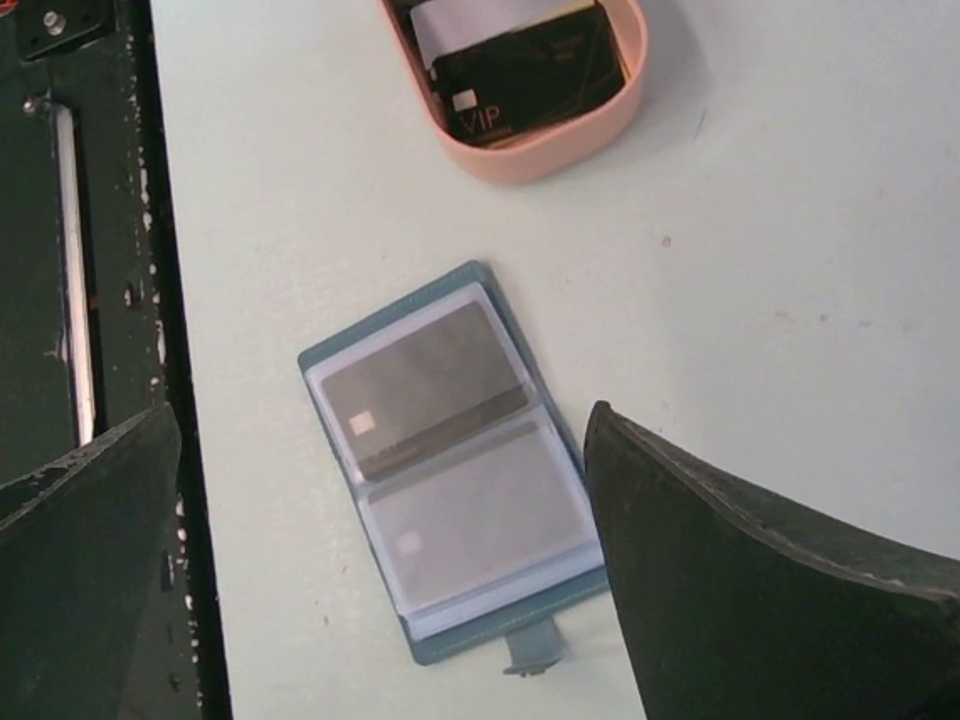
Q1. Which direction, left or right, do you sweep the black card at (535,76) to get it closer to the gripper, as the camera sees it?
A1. left

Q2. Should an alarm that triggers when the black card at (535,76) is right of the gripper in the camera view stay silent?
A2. no

